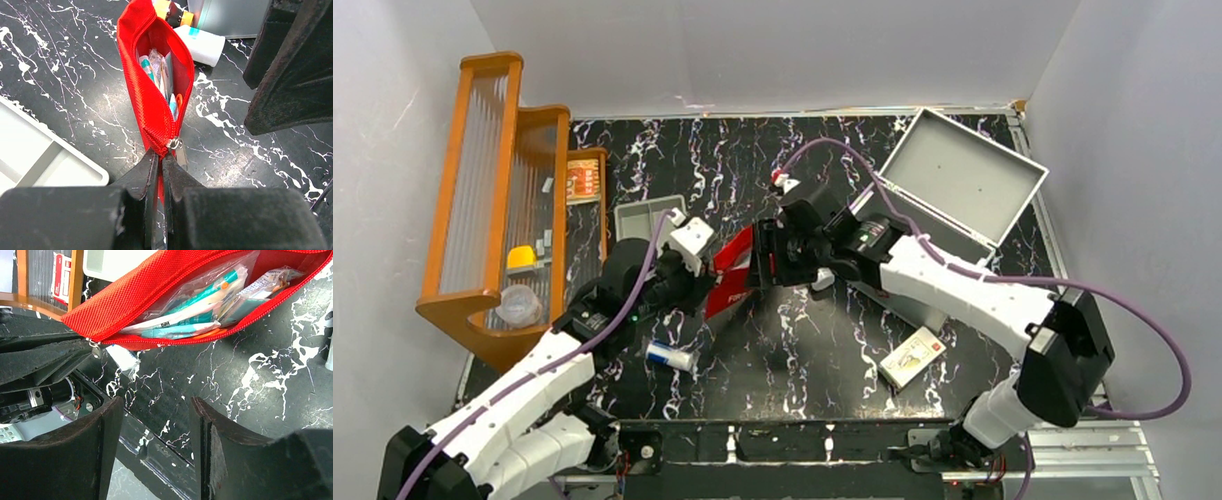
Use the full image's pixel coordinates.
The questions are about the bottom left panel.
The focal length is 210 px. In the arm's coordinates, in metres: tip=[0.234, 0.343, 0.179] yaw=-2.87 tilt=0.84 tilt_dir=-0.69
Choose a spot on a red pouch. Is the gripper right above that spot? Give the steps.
Red pouch: at (172, 276)
Where the gripper would land: (220, 367)
Gap right in the picture ≈ 0.009 m, ignoring height (the point only appears left of the landing spot because of the viewpoint)
Gap up in the picture ≈ 0.084 m
Picture right, in the arm's axes = (cos(yaw), sin(yaw)) = (cos(-2.87), sin(-2.87)) = (-0.963, -0.268)
Picture up, in the arm's axes = (-sin(yaw), cos(yaw)) = (0.268, -0.963)
Move = gap right * picture right + gap up * picture up = 0.009 * (-0.963, -0.268) + 0.084 * (0.268, -0.963) = (0.014, -0.083) m
Goal = tip + move = (0.234, 0.343) + (0.014, -0.083) = (0.248, 0.260) m
Length of the move = sqrt(0.014^2 + (-0.083)^2) = 0.084 m
Lined up (within 0.02 m)? 0.084 >= 0.02, so no
